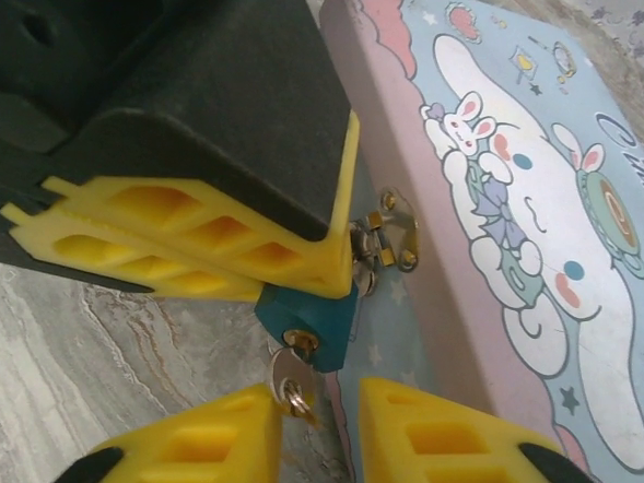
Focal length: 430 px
In the comparison between the hasp at x=398, y=233 and the key at x=293, y=387, the closer to the camera is the key.
The z-distance from the camera to the spot at x=517, y=448 is 6.3 centimeters.
The distance between the lens and the tin box at x=511, y=195 is 12.4 centimeters.
Depth comparison of the spot at x=82, y=481 and the spot at x=594, y=274: the farther is the spot at x=594, y=274.
Seen from the camera, the spot at x=105, y=375 lies at a depth of 13.6 centimeters.
From the viewpoint of this photo, the spot at x=23, y=168 is 4.8 centimeters away.
